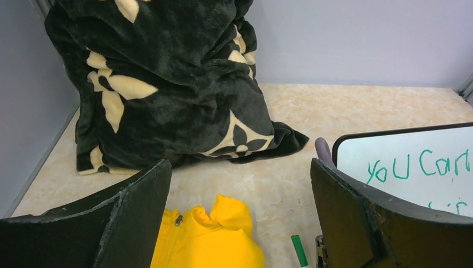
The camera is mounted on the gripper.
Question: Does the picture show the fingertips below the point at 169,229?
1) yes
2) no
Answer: 2) no

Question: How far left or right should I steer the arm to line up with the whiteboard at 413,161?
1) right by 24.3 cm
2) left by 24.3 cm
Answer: 1) right by 24.3 cm

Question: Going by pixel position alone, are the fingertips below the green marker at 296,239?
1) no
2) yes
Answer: 1) no

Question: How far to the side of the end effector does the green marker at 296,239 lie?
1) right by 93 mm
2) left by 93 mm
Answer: 1) right by 93 mm

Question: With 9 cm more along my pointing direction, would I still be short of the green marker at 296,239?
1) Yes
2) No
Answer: 2) No

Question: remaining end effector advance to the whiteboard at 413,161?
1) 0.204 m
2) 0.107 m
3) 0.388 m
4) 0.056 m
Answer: 2) 0.107 m

